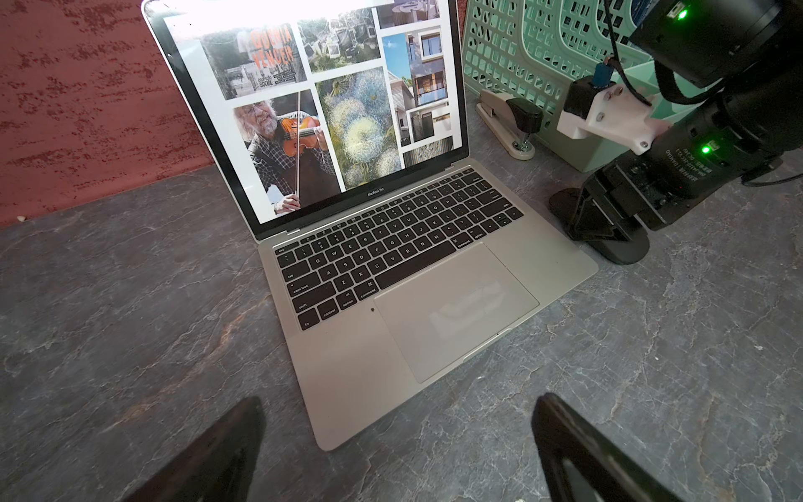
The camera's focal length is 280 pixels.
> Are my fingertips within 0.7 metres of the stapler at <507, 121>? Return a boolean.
true
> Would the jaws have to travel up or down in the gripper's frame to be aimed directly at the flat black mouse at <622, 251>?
down
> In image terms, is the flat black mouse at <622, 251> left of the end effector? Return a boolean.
false
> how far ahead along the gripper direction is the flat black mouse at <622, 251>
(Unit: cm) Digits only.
20.5
